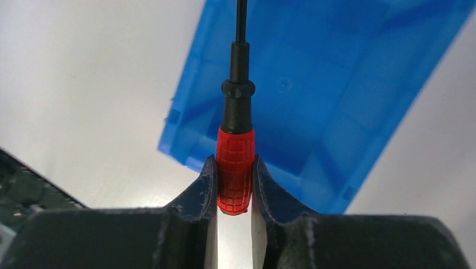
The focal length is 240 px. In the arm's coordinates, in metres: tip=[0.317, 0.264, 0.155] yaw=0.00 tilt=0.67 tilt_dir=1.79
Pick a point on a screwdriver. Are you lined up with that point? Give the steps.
Screwdriver: at (236, 163)
Going straight down, the gripper lands at: (237, 161)
Gap right in the picture ~ 0.002 m
Gap up in the picture ~ 0.006 m
Picture right, in the arm's axes = (cos(yaw), sin(yaw)) = (cos(0.00), sin(0.00)) = (1.000, 0.000)
Picture up, in the arm's axes = (-sin(yaw), cos(yaw)) = (0.000, 1.000)
Move = gap right * picture right + gap up * picture up = 0.002 * (1.000, 0.000) + 0.006 * (0.000, 1.000) = (0.002, 0.006) m
Goal = tip + move = (0.317, 0.264) + (0.002, 0.006) = (0.319, 0.270) m
Length of the move = sqrt(0.002**2 + 0.006**2) = 0.006 m
Lined up (within 0.02 m)? 0.006 < 0.02, so yes
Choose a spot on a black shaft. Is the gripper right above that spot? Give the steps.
Black shaft: at (240, 22)
Going straight down, the gripper lands at: (237, 161)
Gap right in the picture ~ 0.004 m
Gap up in the picture ~ 0.076 m
Picture right, in the arm's axes = (cos(yaw), sin(yaw)) = (cos(0.00), sin(0.00)) = (1.000, 0.000)
Picture up, in the arm's axes = (-sin(yaw), cos(yaw)) = (0.000, 1.000)
Move = gap right * picture right + gap up * picture up = 0.004 * (1.000, 0.000) + 0.076 * (0.000, 1.000) = (0.004, 0.076) m
Goal = tip + move = (0.317, 0.264) + (0.004, 0.076) = (0.321, 0.340) m
Length of the move = sqrt(0.004**2 + 0.076**2) = 0.076 m
Lined up (within 0.02 m)? 0.076 >= 0.02, so no
